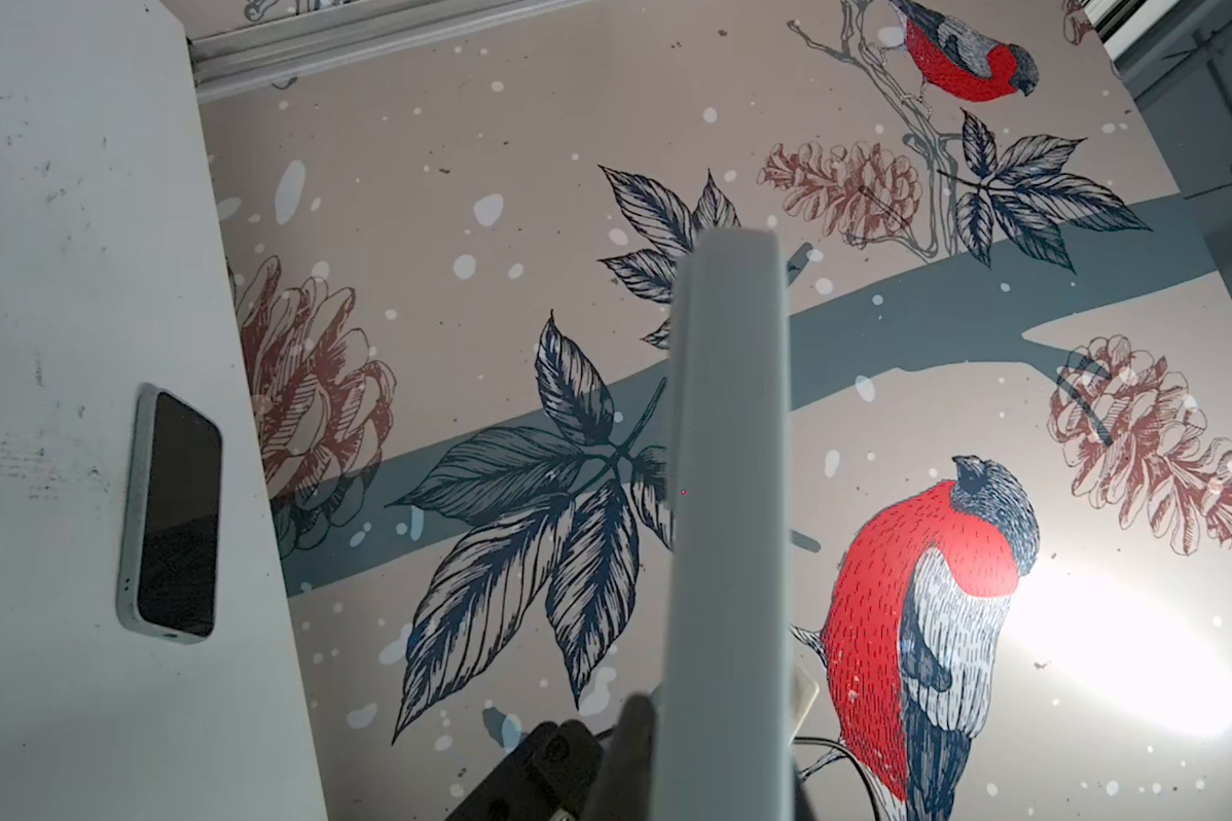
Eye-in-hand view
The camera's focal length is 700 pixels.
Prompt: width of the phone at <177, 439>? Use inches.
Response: ~2.5 in.

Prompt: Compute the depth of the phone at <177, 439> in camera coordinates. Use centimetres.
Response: ~47.4 cm.

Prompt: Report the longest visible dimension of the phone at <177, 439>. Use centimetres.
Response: ~15.0 cm.

